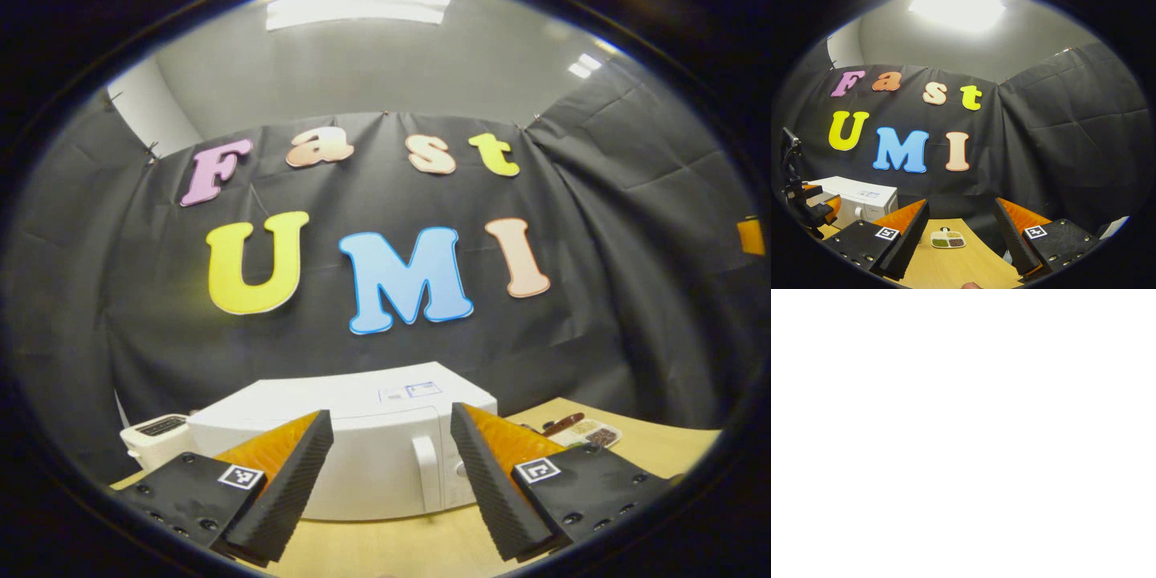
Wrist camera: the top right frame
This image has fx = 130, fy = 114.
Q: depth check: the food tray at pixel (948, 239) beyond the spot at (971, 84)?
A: no
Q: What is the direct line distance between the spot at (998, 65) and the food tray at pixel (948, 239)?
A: 215.1 cm
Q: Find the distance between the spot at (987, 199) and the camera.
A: 87.0 cm
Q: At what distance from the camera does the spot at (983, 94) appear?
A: 109.2 cm
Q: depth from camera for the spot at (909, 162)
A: 76.5 cm
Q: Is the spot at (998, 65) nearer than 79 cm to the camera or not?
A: no
